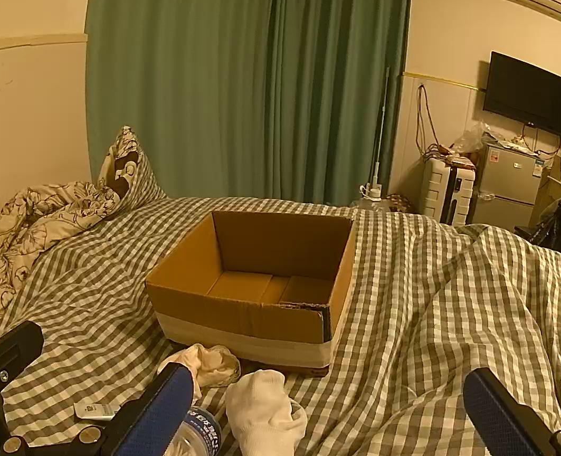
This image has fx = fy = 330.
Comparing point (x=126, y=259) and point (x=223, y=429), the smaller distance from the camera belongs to point (x=223, y=429).
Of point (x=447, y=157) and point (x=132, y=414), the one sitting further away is point (x=447, y=157).
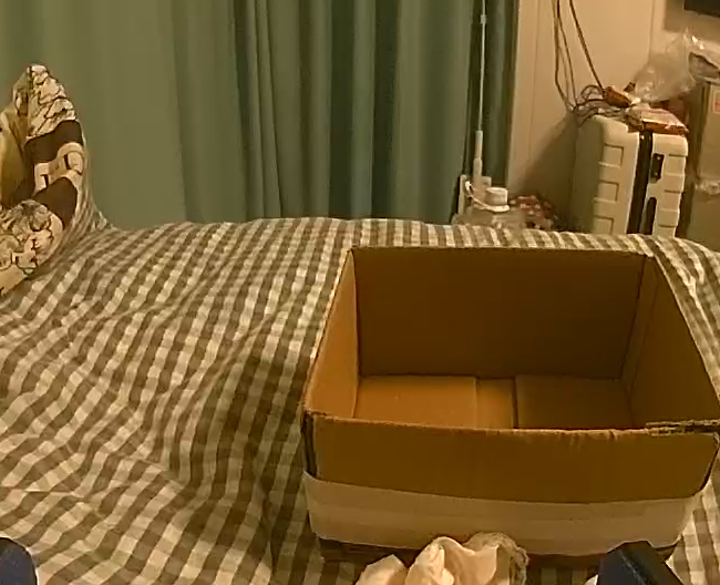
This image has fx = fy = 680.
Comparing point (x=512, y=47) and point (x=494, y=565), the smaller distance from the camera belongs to point (x=494, y=565).
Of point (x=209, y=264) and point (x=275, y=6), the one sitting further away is point (x=275, y=6).
